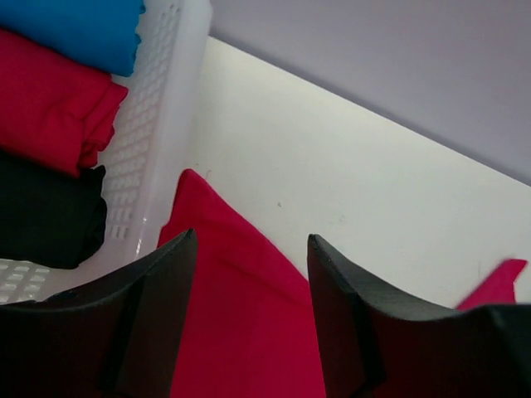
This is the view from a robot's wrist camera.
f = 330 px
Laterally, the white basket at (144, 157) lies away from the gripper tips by 6.2 centimetres to the left.
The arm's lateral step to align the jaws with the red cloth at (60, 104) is 11.7 centimetres to the left.
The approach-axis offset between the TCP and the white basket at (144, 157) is 5.3 centimetres.
